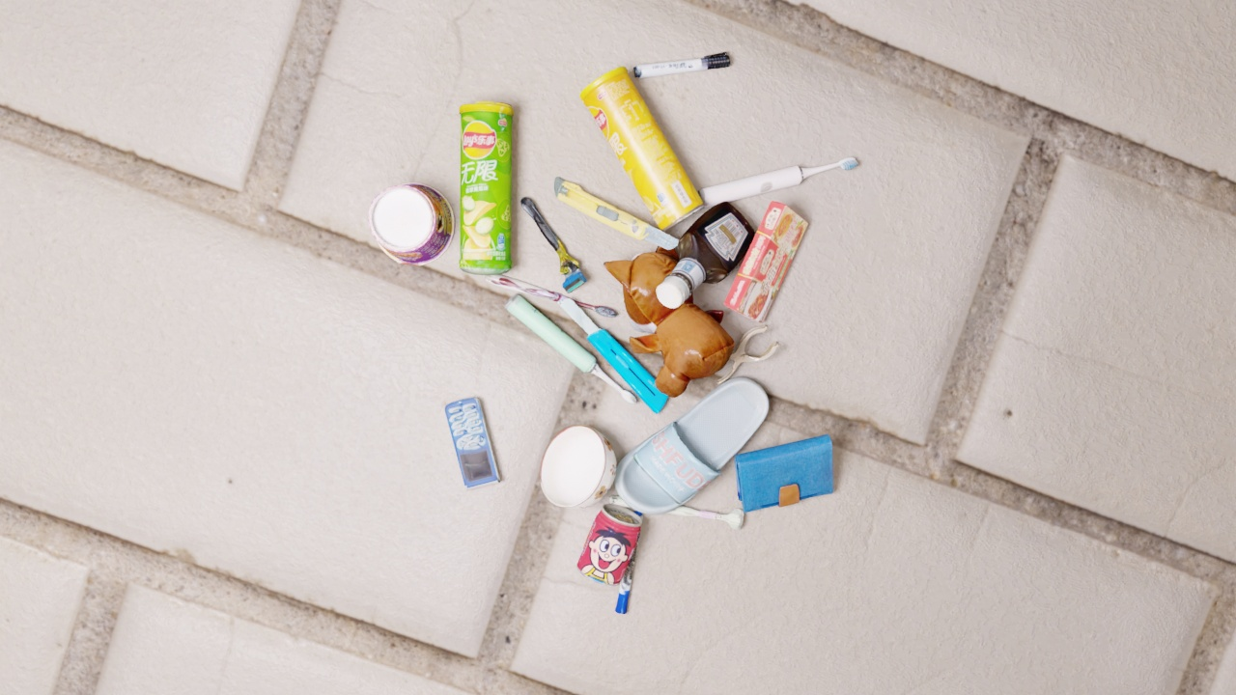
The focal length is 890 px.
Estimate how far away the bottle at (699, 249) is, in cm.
114.2
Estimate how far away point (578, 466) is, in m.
1.163
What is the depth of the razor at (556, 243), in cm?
120.1
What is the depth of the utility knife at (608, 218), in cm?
118.5
